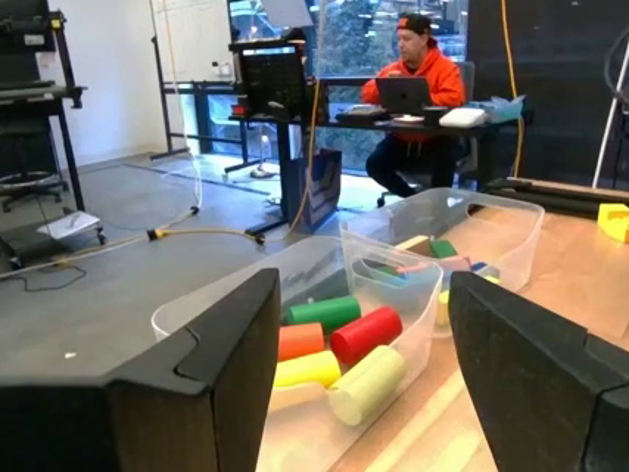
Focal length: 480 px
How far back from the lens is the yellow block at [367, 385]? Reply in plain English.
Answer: The yellow block at [367, 385] is at a depth of 13 inches.
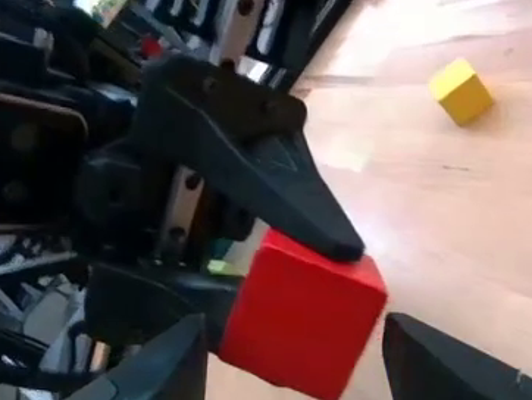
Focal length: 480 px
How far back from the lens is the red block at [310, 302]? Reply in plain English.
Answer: The red block at [310, 302] is at a depth of 4 inches.
